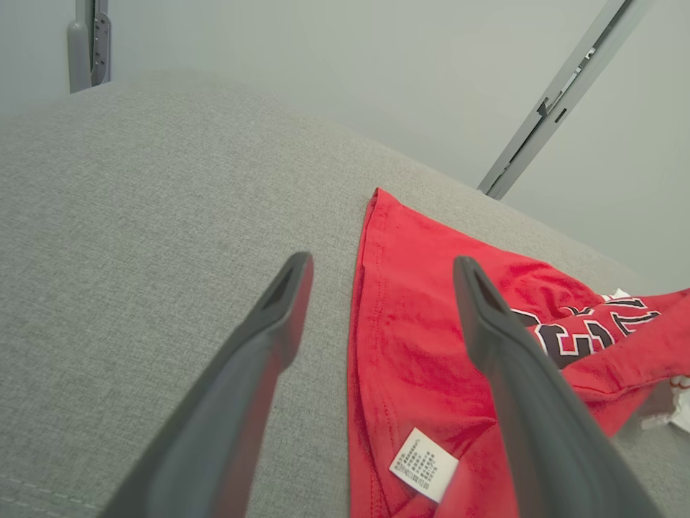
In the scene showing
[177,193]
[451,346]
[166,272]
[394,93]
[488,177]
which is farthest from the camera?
[488,177]

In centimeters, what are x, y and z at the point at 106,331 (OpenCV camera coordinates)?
(-12.6, 3.8, 19.2)

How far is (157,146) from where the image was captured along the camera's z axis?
30.5 centimetres

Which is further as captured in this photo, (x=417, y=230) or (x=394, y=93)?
(x=394, y=93)

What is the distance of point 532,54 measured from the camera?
27.53 inches

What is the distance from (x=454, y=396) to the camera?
0.753ft

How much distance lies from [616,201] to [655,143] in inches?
6.27

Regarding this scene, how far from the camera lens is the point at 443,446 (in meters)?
0.205

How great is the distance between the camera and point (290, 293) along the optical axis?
3.54 inches

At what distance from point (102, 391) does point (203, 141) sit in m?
0.235

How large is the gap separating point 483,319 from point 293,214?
23.8 centimetres

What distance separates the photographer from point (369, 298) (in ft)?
0.833

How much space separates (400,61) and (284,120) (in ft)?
1.523

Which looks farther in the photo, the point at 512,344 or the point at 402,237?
the point at 402,237

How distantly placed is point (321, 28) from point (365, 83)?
0.478 feet

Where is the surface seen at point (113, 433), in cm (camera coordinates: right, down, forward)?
(-10.9, 8.2, 17.1)

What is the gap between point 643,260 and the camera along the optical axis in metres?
0.930

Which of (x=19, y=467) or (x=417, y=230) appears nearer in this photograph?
(x=19, y=467)

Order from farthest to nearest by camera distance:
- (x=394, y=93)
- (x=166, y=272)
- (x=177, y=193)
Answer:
(x=394, y=93), (x=177, y=193), (x=166, y=272)

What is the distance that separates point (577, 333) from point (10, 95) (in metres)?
0.915

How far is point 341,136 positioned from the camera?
46.2 cm

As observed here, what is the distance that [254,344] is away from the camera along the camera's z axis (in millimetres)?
77

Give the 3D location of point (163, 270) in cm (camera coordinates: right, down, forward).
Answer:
(-11.2, 0.7, 22.4)
